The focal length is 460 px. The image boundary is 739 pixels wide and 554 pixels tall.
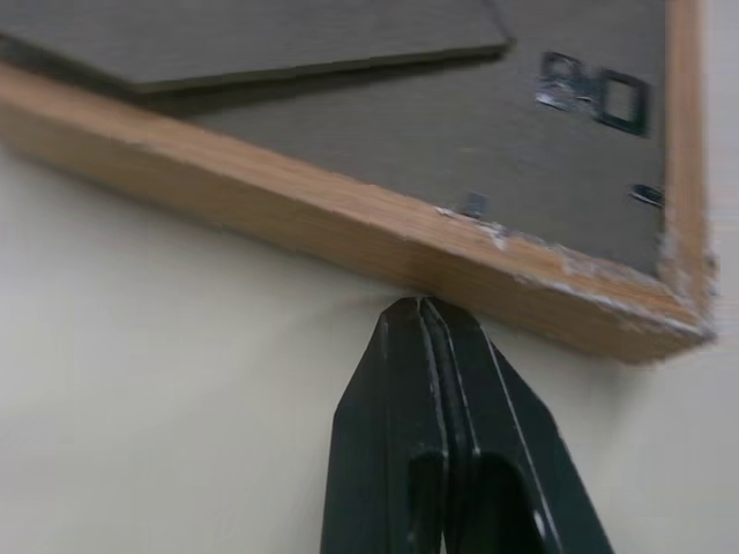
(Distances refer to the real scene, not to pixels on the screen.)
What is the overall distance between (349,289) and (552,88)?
0.237ft

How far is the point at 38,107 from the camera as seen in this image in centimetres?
8.2

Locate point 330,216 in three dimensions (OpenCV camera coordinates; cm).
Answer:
(-0.7, -1.2, 8.5)

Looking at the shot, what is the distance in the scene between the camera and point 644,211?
98mm

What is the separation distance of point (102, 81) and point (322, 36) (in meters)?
0.046

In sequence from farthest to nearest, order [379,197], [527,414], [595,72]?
[595,72] → [379,197] → [527,414]

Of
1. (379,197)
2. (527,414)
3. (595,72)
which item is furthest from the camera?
(595,72)

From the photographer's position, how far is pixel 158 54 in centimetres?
8.4

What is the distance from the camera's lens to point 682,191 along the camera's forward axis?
103 millimetres

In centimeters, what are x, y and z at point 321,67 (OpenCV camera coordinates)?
(-1.0, -4.5, 9.7)

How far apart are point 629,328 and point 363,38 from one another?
0.084 meters

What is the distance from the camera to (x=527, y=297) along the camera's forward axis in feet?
0.288

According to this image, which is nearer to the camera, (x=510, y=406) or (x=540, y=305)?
(x=510, y=406)

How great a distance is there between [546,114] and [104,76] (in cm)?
9.5

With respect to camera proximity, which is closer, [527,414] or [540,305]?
[527,414]

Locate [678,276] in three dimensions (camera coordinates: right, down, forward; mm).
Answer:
(61, -1, 88)

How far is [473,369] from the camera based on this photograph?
0.222 ft

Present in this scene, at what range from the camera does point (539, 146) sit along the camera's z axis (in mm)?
104

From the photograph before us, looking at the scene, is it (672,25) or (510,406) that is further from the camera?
(672,25)

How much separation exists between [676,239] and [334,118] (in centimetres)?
7.6

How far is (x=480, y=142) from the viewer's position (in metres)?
0.101

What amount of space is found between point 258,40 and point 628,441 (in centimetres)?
11.9

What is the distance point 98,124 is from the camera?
0.269ft
